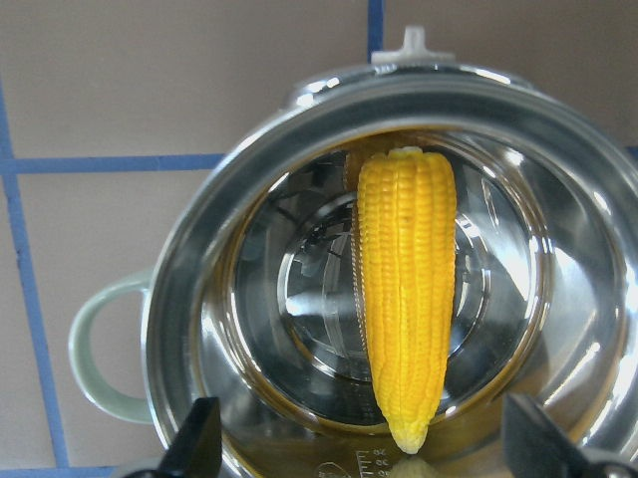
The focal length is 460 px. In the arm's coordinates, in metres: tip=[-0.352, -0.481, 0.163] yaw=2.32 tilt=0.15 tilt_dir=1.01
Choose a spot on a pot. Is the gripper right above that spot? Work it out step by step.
Pot: pixel (249, 324)
Spot straight below the gripper: (333, 282)
Error right in the picture ≈ -0.050 m
Error up in the picture ≈ -0.017 m
Picture right, in the arm's axes = (cos(yaw), sin(yaw)) = (cos(2.32), sin(2.32)) = (-0.681, 0.732)
Picture up, in the arm's axes = (-sin(yaw), cos(yaw)) = (-0.732, -0.681)
Move = error right · picture right + error up · picture up = -0.050 · (-0.681, 0.732) + (-0.017) · (-0.732, -0.681) = (0.046, -0.025) m
New position = tip + move = (-0.352, -0.481) + (0.046, -0.025) = (-0.306, -0.506) m
Distance to move = √(0.046² + (-0.025)²) = 0.052 m
Lined up (within 0.02 m)? 0.052 ≥ 0.02, so no
